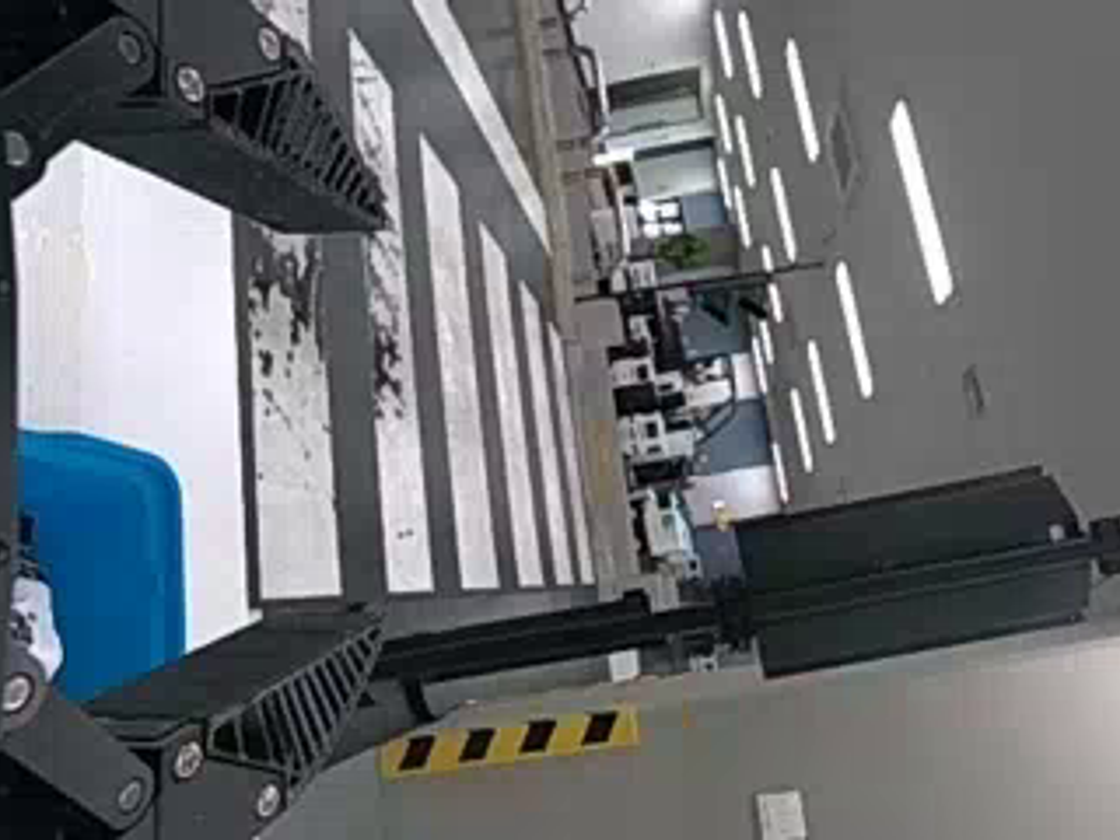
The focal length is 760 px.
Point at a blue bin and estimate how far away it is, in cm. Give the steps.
Pixel: (103, 491)
Edges: (43, 567), (183, 558)
Apparent span = √((183 - 43)² + (567 - 558)²) = 140 px
Real span ≈ 7.2 cm
Distance = focal length · real span / apparent span = 760 · 7.2 / 140 = 39.1 cm
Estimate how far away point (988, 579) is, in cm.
154.4
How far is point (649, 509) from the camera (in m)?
9.339
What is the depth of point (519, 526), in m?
4.342
